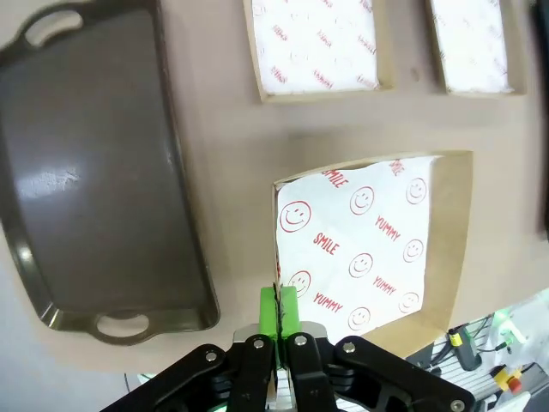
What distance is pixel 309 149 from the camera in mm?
311

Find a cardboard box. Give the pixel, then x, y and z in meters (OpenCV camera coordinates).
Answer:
[369,249], at (0.052, 0.021, 0.163)

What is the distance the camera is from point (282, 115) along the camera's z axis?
11.78 inches

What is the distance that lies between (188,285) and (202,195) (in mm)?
112

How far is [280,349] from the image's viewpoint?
11.6 centimetres

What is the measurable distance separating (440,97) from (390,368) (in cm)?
31.2

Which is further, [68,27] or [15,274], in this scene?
[15,274]

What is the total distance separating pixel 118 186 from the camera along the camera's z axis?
0.312m

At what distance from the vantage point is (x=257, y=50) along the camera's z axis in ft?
0.899

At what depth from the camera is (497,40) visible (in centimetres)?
27.1

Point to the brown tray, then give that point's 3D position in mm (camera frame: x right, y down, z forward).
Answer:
(95, 172), at (-199, -43, 306)

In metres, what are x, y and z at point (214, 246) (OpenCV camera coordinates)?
(-0.066, 0.040, 0.340)

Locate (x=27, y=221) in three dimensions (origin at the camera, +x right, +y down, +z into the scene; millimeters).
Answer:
(-328, 14, 319)

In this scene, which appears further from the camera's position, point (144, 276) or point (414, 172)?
point (144, 276)

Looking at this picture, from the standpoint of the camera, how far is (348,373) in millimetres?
92

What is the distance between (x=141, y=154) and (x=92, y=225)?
0.360 ft

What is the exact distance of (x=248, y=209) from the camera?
32.8 centimetres

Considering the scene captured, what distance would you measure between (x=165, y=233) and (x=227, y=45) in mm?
210

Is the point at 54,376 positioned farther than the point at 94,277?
Yes
